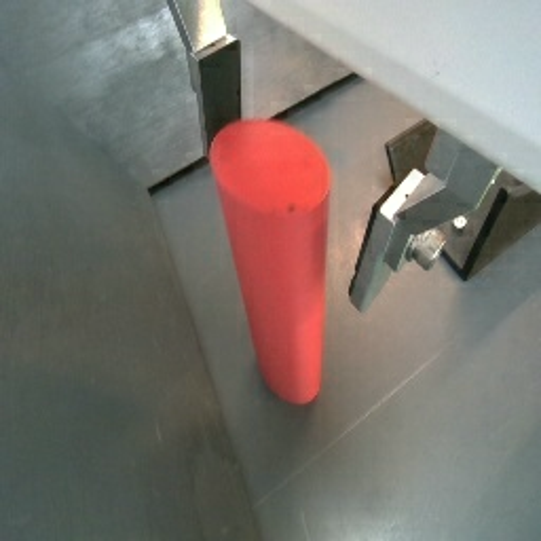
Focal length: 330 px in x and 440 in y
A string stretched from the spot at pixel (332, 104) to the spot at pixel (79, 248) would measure 293 mm.
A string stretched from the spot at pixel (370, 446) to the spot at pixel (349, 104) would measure 285 mm.
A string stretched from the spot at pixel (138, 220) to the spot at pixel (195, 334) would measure 99 mm.
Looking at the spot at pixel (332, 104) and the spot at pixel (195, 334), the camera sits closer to the spot at pixel (195, 334).
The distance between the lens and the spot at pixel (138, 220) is 302 mm.
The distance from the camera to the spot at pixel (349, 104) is 382 mm.
